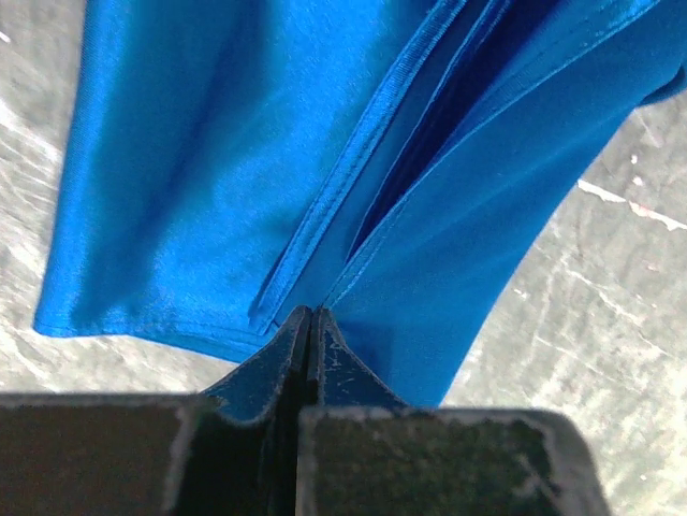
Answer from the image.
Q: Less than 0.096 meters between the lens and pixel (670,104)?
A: no
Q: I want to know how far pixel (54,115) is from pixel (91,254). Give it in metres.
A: about 0.051 meters
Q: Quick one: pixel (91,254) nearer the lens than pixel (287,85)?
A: no
